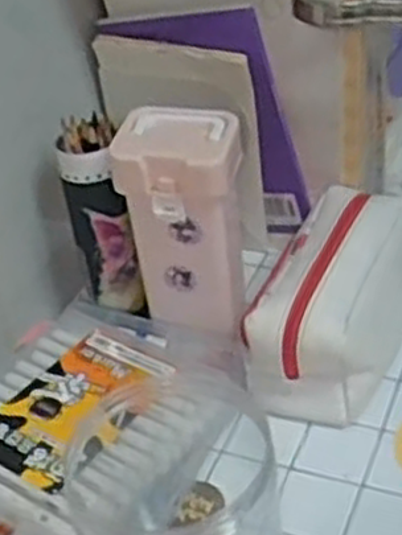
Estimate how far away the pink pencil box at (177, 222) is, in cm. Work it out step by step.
Edge pixels: (174, 107), (179, 325)
Actual size ~ 15.9 cm
Size in the image = sqrt((179 - 174)**2 + (325 - 107)**2) = 218 px
Focal length ~ 930 px
Depth = focal length * actual size / size in the image = 930 * 15.9 / 218 = 67.8 cm
